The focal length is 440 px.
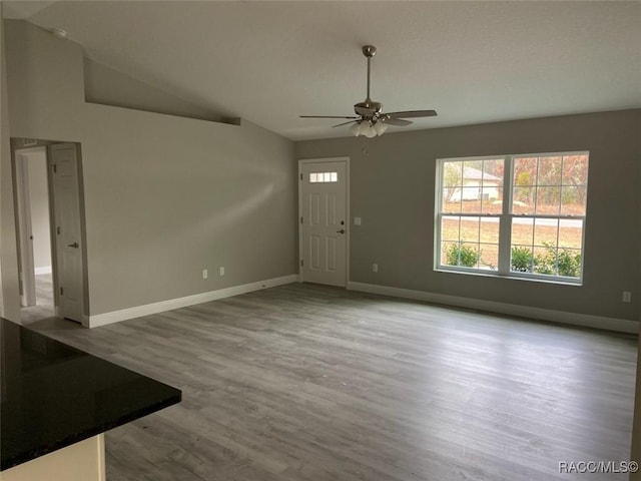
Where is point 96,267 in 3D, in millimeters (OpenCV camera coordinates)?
(-2612, 310, 5094)

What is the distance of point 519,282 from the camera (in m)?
5.59

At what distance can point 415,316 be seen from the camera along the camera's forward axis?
559 centimetres

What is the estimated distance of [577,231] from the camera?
17.3 ft

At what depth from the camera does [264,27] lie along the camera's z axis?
400cm

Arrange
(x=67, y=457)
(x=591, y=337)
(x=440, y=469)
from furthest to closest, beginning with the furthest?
(x=591, y=337) > (x=440, y=469) > (x=67, y=457)

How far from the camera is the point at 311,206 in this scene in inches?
301

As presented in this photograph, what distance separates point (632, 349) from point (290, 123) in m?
5.15

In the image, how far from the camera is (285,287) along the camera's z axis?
7.42 m

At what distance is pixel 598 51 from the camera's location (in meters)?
3.69

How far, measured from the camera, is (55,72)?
455 cm

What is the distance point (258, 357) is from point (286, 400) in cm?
94

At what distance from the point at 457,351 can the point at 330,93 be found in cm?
330

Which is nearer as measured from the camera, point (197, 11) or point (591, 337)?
point (197, 11)

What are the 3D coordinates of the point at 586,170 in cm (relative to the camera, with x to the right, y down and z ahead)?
(314, -82, 515)

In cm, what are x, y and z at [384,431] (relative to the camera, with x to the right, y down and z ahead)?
(41, 124, 285)

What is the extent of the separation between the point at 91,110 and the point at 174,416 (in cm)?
363

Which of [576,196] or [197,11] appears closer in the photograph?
[197,11]

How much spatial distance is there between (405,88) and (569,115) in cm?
200

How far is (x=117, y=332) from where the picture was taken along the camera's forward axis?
489 centimetres

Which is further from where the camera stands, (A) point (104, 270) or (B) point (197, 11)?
(A) point (104, 270)

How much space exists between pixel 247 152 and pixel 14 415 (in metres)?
6.08

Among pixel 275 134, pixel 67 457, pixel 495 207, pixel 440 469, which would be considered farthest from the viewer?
pixel 275 134
